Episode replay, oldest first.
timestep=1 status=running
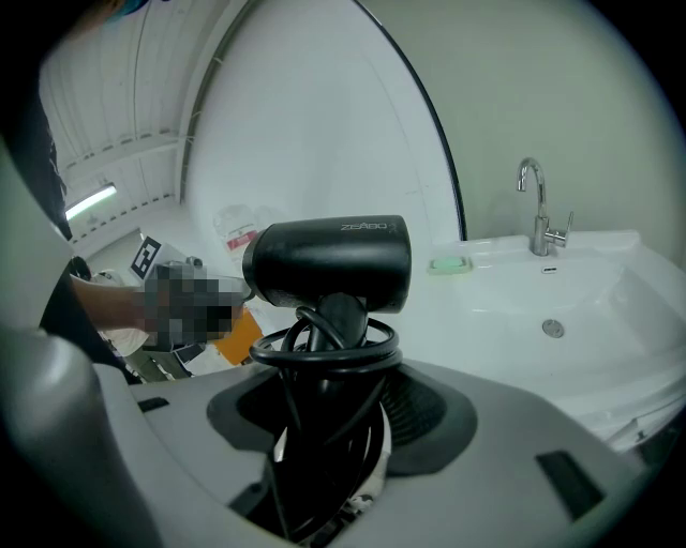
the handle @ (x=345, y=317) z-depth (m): 0.098
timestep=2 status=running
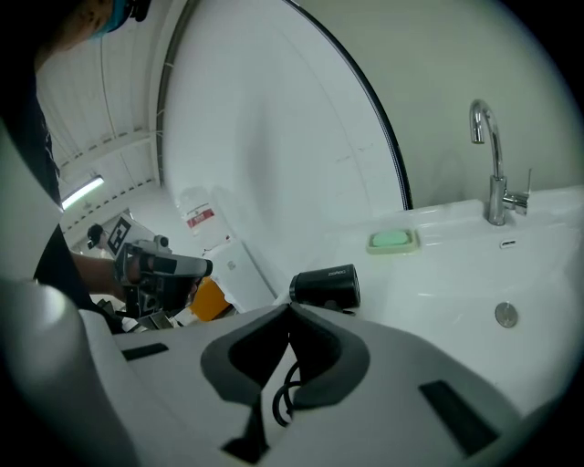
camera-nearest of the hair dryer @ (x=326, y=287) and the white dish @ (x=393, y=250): hair dryer
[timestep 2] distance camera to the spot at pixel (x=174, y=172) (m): 1.480
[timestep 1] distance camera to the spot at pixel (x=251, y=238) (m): 0.904
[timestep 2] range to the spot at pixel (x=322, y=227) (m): 0.527
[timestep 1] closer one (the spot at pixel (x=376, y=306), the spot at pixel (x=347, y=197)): spot at pixel (x=376, y=306)
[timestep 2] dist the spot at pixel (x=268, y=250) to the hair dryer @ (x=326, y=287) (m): 0.677
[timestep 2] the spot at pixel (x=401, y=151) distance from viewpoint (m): 0.344
